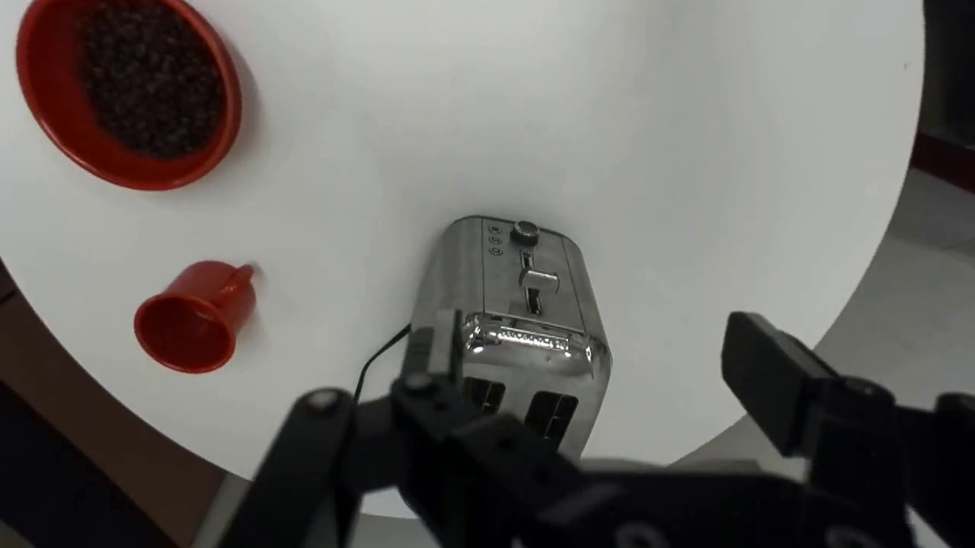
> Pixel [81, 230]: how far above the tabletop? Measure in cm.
Measured up from the tabletop, pixel [81, 230] is at 0.0cm.
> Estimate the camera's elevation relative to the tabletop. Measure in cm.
The lens's height over the tabletop is 52.5cm.
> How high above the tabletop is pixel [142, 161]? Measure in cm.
Pixel [142, 161] is 1.7cm above the tabletop.
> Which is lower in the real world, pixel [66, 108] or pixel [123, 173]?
Of pixel [66, 108] and pixel [123, 173], pixel [66, 108] is lower.
